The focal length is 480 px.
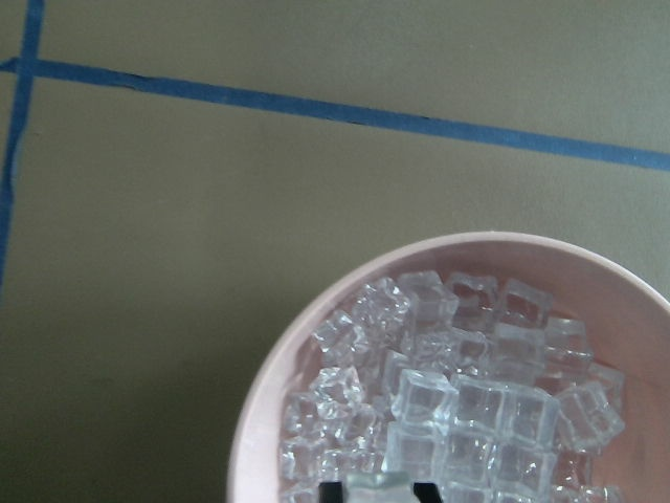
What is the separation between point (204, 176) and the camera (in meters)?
0.281

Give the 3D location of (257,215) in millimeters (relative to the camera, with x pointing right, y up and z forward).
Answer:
(-46, 20, 281)

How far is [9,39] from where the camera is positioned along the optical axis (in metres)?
0.278

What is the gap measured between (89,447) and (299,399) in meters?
0.140

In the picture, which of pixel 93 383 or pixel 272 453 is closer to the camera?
pixel 272 453

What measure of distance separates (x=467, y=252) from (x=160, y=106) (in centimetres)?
19.4

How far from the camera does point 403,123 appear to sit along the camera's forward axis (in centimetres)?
28.3

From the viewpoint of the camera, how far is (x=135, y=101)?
280 mm

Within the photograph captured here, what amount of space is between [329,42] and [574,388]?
0.226 metres

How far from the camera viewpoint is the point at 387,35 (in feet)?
0.928

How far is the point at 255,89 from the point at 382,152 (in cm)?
8.2

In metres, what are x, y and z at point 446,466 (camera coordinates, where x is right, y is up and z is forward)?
(0.051, -0.100, 0.223)

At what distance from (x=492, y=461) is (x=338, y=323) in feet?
0.312

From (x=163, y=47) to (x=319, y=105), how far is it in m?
0.096

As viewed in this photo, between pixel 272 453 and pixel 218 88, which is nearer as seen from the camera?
pixel 272 453

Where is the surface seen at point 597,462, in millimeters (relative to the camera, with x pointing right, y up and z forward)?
(131, -107, 243)

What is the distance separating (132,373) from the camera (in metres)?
0.279

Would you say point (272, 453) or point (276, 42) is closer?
point (272, 453)

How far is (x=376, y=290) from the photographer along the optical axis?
0.225 m

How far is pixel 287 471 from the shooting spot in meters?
0.232

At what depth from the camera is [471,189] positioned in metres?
0.283
